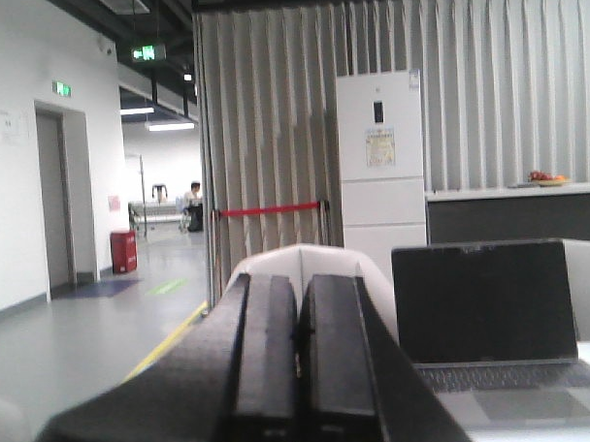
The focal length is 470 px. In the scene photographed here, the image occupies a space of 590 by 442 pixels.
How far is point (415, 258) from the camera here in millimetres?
849

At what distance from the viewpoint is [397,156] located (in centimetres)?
335.7

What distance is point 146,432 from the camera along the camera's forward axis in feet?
0.22

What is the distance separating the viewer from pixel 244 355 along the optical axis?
0.285 ft

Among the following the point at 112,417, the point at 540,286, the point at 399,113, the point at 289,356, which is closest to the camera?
the point at 112,417

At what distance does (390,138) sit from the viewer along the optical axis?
3.35 metres

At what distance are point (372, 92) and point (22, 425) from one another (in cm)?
304.1

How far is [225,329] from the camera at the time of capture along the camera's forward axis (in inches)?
3.57

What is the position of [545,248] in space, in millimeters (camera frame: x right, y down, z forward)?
(440, 48, 839)

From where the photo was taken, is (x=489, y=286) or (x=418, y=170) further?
(x=418, y=170)

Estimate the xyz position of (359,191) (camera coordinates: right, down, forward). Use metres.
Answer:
(0.465, -0.214, 3.415)

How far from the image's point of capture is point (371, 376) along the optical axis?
0.08m

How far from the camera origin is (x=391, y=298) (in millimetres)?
1159

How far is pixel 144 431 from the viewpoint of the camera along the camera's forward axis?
6.6 centimetres

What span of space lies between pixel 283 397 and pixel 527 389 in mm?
762

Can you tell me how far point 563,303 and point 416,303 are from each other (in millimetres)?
249

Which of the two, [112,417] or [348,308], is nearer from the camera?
[112,417]

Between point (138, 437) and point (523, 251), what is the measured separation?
883 millimetres

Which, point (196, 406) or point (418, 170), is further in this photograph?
point (418, 170)

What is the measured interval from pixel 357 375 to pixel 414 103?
345.1cm

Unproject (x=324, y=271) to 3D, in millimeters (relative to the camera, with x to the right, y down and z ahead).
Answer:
(77, 132, 1238)

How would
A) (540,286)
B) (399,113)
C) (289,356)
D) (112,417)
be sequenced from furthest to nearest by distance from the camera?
(399,113) → (540,286) → (289,356) → (112,417)
